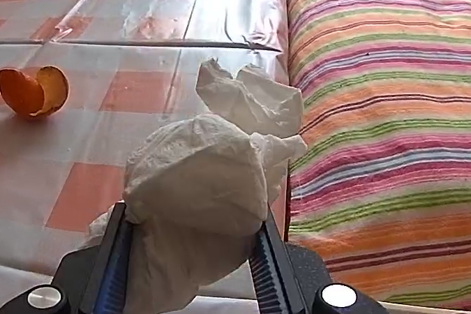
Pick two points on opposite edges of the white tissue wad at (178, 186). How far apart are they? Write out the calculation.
Actual size: about 3.7 cm
Opposite edges: (128, 159), (257, 230)
Apparent size = sqrt((257 - 128)^2 + (230 - 159)^2) = 147 px
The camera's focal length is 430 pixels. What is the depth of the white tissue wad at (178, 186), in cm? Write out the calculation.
Distance = focal length * actual size / apparent size = 430 * 3.7 / 147 = 10.8 cm
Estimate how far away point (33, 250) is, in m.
0.218
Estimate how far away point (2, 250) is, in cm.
21.7
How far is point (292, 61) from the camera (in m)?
0.449
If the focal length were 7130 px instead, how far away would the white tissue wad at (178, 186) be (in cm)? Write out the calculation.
Distance = focal length * actual size / apparent size = 7130 * 3.7 / 147 = 179.5 cm
